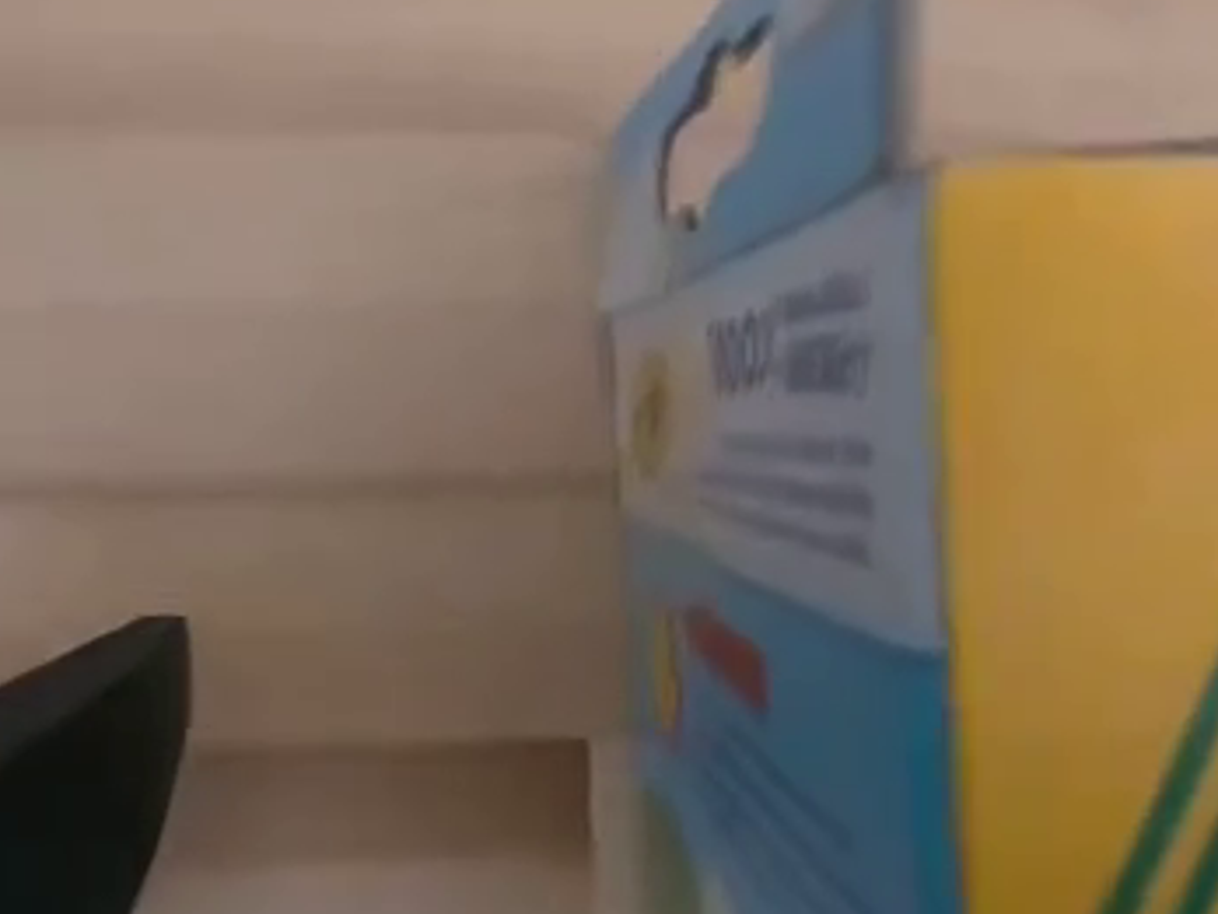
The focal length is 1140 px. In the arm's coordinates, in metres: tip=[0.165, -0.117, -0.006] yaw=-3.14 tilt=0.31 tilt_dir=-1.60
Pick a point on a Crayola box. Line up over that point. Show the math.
Crayola box: pixel (1065, 407)
Spot straight below the gripper: (584, 641)
Offset right in the image: about 0.013 m
Offset up in the image: about 0.024 m
Image right, in the arm's axes = (cos(yaw), sin(yaw)) = (cos(-3.14), sin(-3.14)) = (-1.000, -0.002)
Image up, in the arm's axes = (-sin(yaw), cos(yaw)) = (0.002, -1.000)
Move = offset right * image right + offset up * image up = 0.013 * (-1.000, -0.002) + 0.024 * (0.002, -1.000) = (-0.013, -0.024) m
Goal = tip + move = (0.165, -0.117) + (-0.013, -0.024) = (0.152, -0.141) m
Distance to move = sqrt((-0.013)^2 + (-0.024)^2) = 0.027 m
Already lined up (within 0.02 m)? 0.027 >= 0.02, so no
